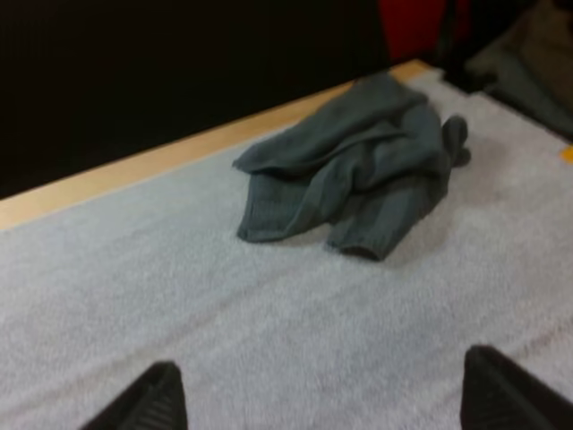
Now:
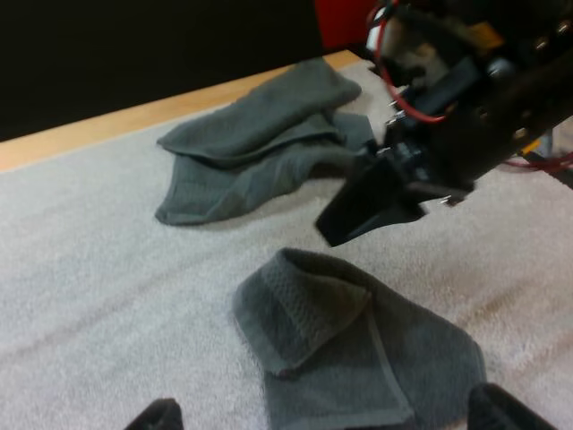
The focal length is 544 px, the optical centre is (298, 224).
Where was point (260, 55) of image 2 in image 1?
[328, 72]
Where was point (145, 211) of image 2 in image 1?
[223, 231]
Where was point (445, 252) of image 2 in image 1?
[524, 264]
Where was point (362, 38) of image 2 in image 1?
[430, 48]
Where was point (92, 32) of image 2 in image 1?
[171, 62]
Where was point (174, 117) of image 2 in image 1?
[247, 139]
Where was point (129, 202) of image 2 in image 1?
[208, 222]
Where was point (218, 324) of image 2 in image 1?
[295, 339]
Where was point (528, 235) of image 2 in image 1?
out of view
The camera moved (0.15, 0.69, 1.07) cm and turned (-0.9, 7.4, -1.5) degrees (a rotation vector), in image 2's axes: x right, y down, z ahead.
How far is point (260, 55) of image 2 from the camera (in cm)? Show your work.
Same point in image 1: (328, 72)
Lens distortion: small
With the camera's turn undone = (328, 72) rotated by (0.9, -7.4, 1.5) degrees = (262, 63)
Parallax in y = 63 - 55 = 8 px, too small to triangulate
Depth by eye ≈ 79.2 cm
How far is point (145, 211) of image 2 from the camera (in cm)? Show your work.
Same point in image 1: (223, 231)
Lens distortion: small
With the camera's turn undone = (223, 231) rotated by (0.9, -7.4, 1.5) degrees = (150, 220)
Parallax in y = 220 - 211 = 9 px, too small to triangulate
Depth by eye ≈ 51.8 cm
